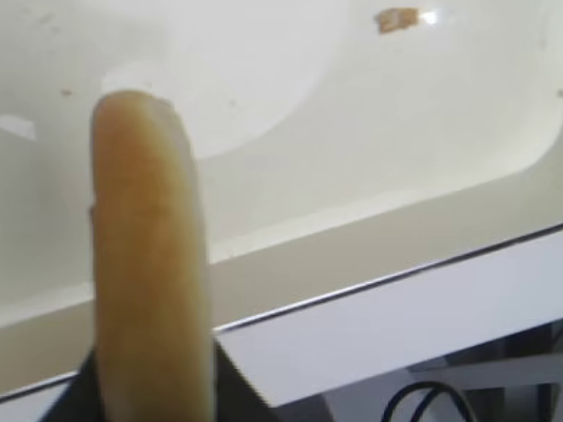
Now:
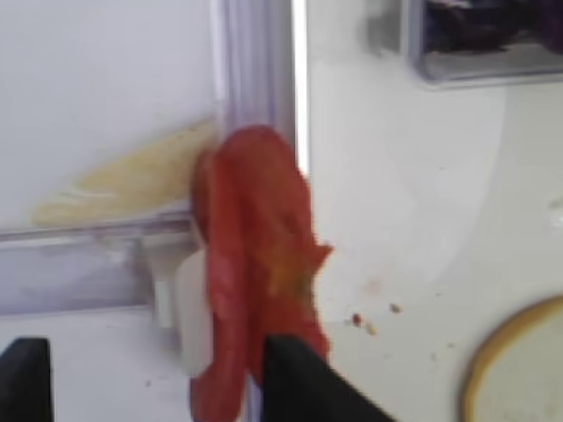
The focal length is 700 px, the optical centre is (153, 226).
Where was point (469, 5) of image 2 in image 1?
out of view
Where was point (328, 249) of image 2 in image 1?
out of view
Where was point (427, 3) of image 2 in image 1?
out of view
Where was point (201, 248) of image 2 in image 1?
out of view
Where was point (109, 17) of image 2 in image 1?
out of view
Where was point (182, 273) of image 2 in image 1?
out of view
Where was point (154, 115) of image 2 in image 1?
out of view
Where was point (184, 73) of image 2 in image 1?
out of view
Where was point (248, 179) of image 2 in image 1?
out of view
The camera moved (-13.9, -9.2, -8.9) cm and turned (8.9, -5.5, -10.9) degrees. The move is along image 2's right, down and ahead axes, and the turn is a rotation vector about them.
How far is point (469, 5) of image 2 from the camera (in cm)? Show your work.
In image 1: out of view, so can't triangulate
Depth by eye ≈ 21.4 cm
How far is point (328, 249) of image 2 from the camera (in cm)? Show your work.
In image 1: out of view, so can't triangulate
Depth by eye ≈ 20.6 cm
